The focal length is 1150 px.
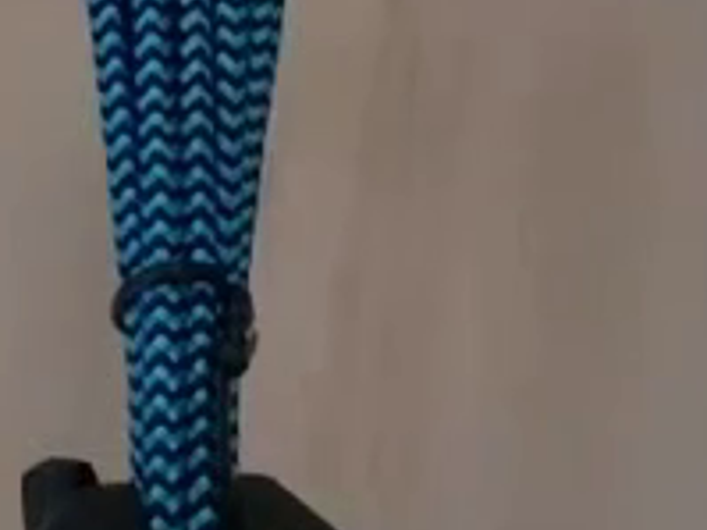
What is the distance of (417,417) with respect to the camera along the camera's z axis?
157 millimetres

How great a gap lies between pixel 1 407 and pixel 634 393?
8.5 centimetres

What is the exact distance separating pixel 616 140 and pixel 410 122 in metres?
0.030

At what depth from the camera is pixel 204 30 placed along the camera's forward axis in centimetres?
9.8

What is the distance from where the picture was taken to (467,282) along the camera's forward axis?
0.167m

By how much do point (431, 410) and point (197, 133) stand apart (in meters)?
0.074

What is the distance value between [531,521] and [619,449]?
0.053 feet

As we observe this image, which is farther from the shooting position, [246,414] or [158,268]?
[246,414]

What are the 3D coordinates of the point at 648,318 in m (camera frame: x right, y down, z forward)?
(0.039, 0.008, 0.171)

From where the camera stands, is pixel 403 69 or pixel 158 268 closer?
pixel 158 268

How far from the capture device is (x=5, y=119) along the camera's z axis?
6.38 inches

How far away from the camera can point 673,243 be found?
0.176m

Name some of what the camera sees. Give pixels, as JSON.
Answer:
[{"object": "blue zigzag-weave strands", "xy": [165, 119]}]

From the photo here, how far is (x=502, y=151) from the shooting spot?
17.7 cm

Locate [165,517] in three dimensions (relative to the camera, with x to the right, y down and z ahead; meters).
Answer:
(-0.014, 0.019, 0.086)

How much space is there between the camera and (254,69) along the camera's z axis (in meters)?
0.100

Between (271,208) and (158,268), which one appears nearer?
(158,268)

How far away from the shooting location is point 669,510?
0.160 m
